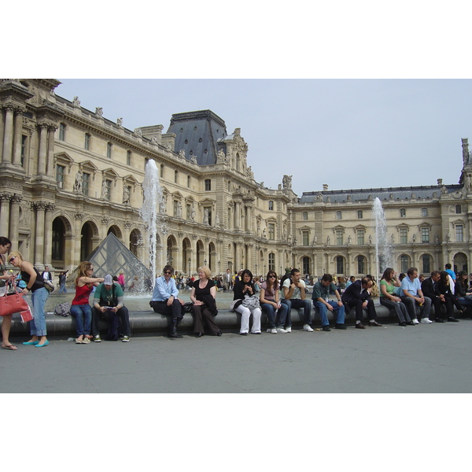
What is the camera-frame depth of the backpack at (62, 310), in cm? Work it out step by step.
Opposite edges: (54, 309), (70, 309)
Actual size across the view ≈ 30.9 cm
Size in the image = 70 - 54 = 16 px
Focal length ≈ 460 px
Distance from the camera = focal length × actual size / size in the image = 460 × 30.9 / 16 = 888.4 cm
